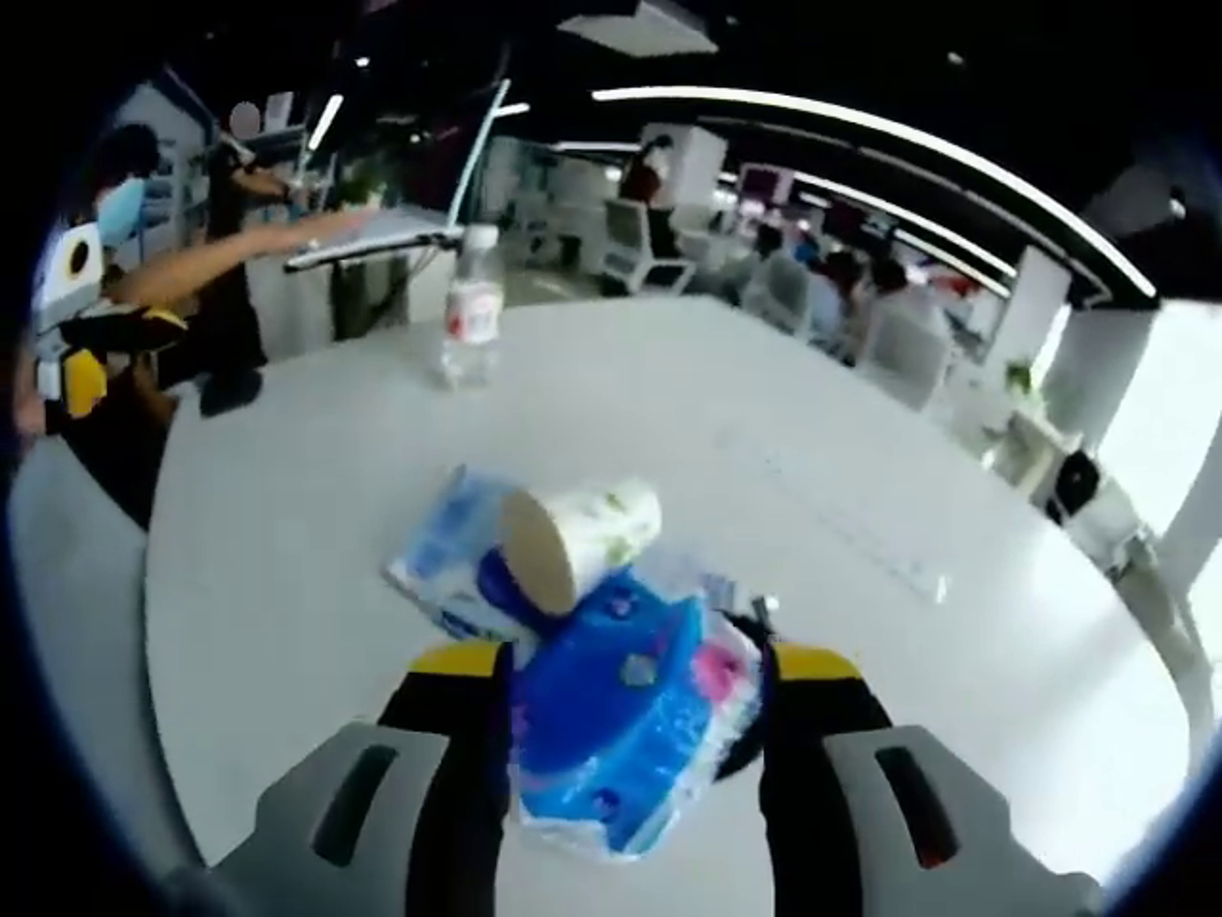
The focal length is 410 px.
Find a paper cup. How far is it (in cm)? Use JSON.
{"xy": [566, 539], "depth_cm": 18.8}
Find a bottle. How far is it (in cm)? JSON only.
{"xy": [478, 287], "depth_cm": 34.0}
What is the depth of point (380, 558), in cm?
23.2
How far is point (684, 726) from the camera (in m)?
0.161
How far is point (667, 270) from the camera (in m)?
2.214
